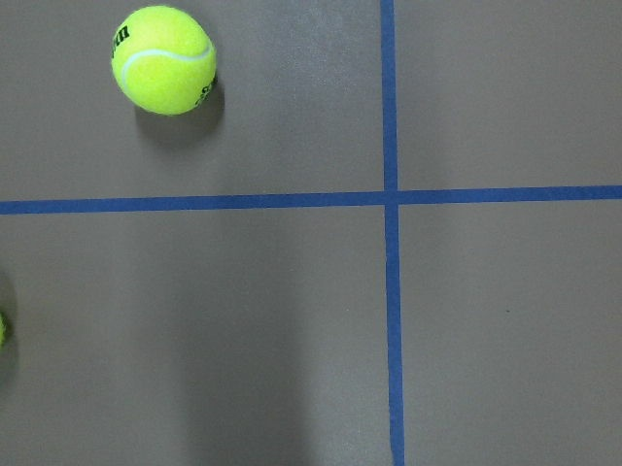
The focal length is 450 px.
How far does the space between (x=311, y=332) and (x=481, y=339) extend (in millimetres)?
124

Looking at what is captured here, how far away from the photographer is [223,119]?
1.108 feet

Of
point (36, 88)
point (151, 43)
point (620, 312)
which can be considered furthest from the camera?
point (36, 88)

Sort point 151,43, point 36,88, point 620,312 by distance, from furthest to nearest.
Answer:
point 36,88, point 620,312, point 151,43

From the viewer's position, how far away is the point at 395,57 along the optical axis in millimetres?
334

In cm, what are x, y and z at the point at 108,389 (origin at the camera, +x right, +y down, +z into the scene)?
(-15.3, 11.9, 33.7)

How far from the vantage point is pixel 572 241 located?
32.5 cm

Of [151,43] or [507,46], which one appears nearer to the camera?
[151,43]

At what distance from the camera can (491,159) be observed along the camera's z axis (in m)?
0.329

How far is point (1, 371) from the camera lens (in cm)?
34.0

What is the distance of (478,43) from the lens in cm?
33.2

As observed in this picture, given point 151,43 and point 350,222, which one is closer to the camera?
point 151,43

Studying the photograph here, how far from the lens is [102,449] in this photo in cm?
33.6

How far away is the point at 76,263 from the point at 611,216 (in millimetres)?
398

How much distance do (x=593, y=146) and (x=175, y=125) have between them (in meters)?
0.310

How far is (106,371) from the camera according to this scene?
0.337 m

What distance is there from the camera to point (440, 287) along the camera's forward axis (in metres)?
0.328

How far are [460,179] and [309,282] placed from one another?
13.5cm

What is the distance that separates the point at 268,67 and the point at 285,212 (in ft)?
0.361

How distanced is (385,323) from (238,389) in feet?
0.392

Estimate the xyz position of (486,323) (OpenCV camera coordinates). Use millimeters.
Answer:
(128, 67, 326)

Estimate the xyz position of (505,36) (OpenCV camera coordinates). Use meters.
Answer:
(0.144, -0.145, 0.331)

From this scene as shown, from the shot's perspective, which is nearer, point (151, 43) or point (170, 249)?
point (151, 43)
